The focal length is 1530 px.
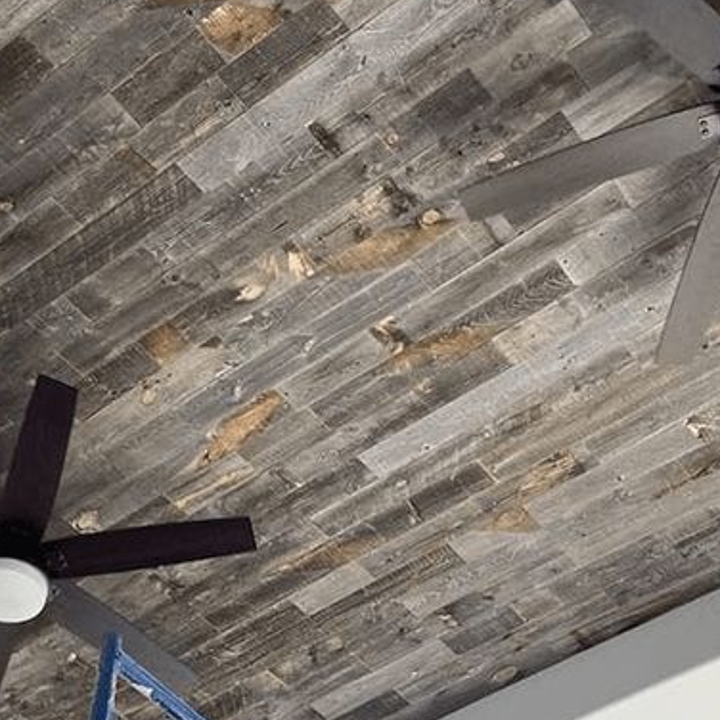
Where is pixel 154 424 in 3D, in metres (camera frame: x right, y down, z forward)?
(-0.45, 0.14, 3.40)

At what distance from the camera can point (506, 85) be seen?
113 inches

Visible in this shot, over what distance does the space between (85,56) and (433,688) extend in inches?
77.5

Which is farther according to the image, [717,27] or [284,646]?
[284,646]

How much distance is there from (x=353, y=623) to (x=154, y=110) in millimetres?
1519

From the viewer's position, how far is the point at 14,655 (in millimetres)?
3834

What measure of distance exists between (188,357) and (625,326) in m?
0.93

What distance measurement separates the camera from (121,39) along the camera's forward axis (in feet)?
9.19

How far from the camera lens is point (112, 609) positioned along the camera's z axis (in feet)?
11.8

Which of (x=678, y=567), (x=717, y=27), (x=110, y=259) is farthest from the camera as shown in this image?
(x=678, y=567)

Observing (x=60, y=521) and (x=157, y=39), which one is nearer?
(x=157, y=39)

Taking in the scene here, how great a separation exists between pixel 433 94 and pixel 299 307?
0.57 meters

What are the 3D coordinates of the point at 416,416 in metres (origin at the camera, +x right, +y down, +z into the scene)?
(0.13, 0.12, 3.41)

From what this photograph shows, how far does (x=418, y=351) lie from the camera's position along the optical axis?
3296 millimetres

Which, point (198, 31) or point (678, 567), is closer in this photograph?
point (198, 31)

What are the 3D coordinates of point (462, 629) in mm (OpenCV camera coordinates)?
(256, 668, 3860)

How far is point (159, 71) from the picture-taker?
2.85 m

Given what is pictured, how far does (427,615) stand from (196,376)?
3.10 feet

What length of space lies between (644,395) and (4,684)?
1.76 m

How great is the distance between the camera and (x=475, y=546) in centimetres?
367

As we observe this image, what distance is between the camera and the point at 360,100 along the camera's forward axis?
2.88 meters

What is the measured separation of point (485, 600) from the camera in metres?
3.80

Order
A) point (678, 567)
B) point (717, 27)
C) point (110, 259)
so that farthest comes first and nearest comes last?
1. point (678, 567)
2. point (110, 259)
3. point (717, 27)
